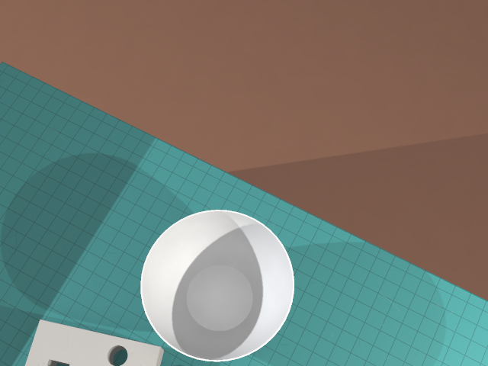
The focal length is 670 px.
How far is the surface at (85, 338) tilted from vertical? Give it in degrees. 90 deg
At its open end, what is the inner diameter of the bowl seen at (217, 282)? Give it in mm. 157 millimeters
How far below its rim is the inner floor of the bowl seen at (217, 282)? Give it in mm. 78 millimeters
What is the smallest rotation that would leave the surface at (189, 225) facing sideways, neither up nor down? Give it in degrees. 16 deg
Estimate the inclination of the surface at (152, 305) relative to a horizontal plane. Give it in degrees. 70 deg
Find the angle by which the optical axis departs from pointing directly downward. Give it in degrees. 21 deg
